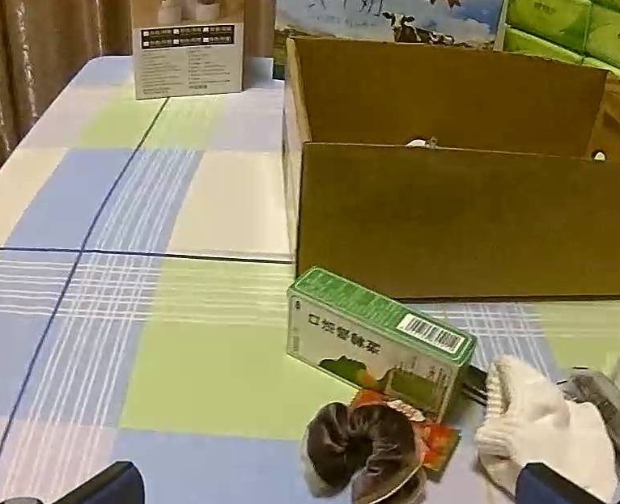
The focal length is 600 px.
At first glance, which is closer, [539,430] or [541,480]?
[541,480]

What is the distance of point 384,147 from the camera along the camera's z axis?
1.195 ft

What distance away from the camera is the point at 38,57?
1.563 meters

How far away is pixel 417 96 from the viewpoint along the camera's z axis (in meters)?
0.569

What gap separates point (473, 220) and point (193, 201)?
256 mm

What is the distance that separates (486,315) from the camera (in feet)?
1.453

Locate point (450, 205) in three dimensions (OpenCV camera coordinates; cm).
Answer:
(9.2, -3.2, 39.3)

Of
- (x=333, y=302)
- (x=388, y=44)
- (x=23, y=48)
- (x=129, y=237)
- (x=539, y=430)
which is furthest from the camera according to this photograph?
(x=23, y=48)

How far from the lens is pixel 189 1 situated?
64.4 cm

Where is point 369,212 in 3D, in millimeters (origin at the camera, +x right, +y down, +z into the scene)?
(38, -26, 394)

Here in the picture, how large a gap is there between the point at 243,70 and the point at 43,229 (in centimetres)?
33.7

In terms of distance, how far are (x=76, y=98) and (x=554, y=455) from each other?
667 mm

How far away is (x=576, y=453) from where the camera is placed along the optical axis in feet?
0.998

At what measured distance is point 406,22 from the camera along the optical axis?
0.693 metres

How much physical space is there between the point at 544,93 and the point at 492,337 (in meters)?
0.291

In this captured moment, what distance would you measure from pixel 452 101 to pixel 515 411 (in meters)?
0.361

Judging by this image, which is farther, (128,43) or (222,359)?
(128,43)

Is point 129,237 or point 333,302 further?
point 129,237

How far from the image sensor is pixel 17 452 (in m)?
0.317

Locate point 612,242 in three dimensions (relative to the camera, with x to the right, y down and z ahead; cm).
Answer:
(23.2, -1.2, 42.6)

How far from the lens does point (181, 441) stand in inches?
13.23

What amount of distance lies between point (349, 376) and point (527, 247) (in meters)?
0.164

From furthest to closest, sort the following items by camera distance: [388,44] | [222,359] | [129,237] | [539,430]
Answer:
[388,44]
[129,237]
[222,359]
[539,430]
